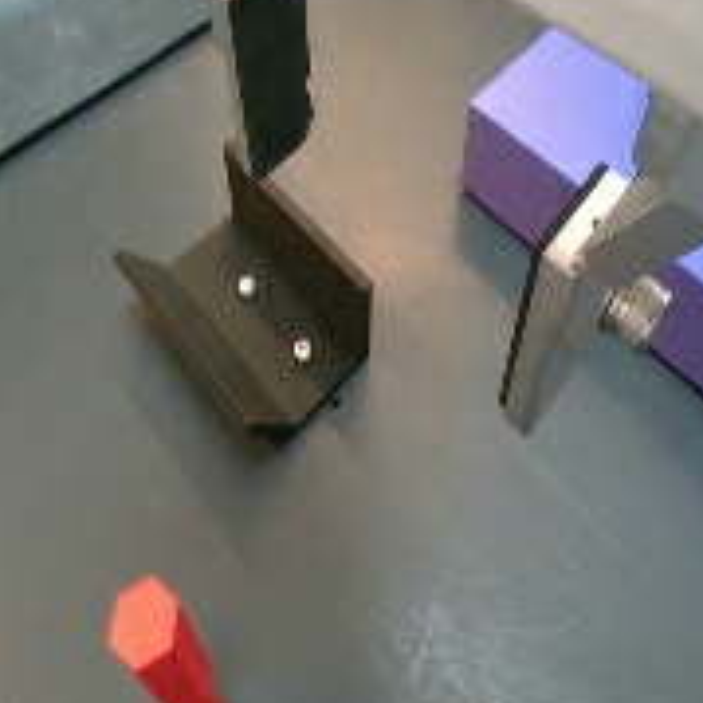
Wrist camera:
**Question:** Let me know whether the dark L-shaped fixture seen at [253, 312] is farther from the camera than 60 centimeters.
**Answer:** no

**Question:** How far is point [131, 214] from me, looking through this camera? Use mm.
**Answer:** roughly 407 millimeters

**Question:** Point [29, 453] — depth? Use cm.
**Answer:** roughly 32.8 centimeters

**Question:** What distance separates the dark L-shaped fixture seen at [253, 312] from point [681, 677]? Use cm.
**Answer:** roughly 26.2 centimeters

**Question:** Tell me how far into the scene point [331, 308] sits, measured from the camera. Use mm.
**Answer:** roughly 349 millimeters

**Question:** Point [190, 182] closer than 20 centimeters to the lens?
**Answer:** no

